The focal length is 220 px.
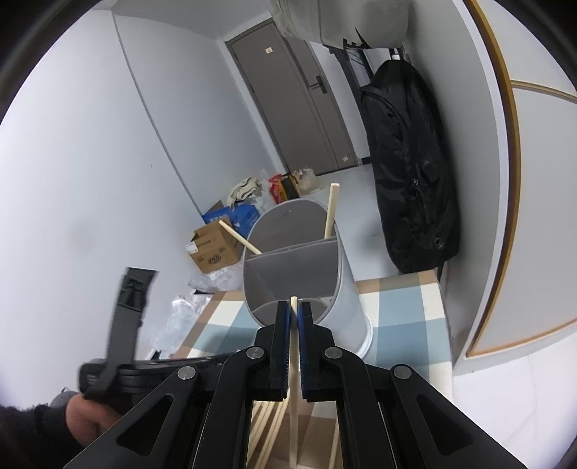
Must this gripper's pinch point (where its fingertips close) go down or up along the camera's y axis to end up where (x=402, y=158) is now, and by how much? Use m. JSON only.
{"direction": "up", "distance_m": 0.184}

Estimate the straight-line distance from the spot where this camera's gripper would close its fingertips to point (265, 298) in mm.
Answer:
119

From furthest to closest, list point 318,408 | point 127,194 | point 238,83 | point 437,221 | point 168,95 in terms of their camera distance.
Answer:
point 238,83 > point 168,95 > point 127,194 > point 437,221 > point 318,408

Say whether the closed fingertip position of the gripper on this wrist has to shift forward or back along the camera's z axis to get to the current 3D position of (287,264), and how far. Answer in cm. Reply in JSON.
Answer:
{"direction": "forward", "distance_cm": 10.1}

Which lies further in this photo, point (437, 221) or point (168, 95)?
point (168, 95)

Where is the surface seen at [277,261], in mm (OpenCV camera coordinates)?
(-18, 10, 232)

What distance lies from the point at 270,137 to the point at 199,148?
3.681ft

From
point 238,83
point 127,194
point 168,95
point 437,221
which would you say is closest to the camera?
point 437,221

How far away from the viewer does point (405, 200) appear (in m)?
0.355

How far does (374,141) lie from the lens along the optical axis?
360 millimetres

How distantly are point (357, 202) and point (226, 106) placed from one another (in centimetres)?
155.5

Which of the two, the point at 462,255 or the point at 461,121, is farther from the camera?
the point at 462,255

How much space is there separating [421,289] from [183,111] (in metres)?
1.799

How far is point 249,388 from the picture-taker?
6.7 cm

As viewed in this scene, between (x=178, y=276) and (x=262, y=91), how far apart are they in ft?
7.006

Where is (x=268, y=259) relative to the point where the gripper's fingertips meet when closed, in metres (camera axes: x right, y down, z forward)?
(-0.028, -0.028, 0.106)

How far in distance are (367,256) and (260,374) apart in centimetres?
103.4

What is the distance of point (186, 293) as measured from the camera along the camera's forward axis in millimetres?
1180

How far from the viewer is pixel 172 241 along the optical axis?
1.147 meters

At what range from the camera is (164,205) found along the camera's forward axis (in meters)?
1.120

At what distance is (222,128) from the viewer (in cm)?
168.5

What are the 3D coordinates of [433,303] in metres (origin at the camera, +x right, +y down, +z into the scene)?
(0.186, 0.070, 0.251)

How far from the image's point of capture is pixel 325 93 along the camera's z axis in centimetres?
186.1

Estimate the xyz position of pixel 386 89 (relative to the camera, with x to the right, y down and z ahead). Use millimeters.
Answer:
(154, -271, 276)

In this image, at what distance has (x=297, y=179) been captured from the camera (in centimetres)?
201.8

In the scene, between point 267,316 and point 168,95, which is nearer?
point 267,316

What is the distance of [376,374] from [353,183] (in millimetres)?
1976
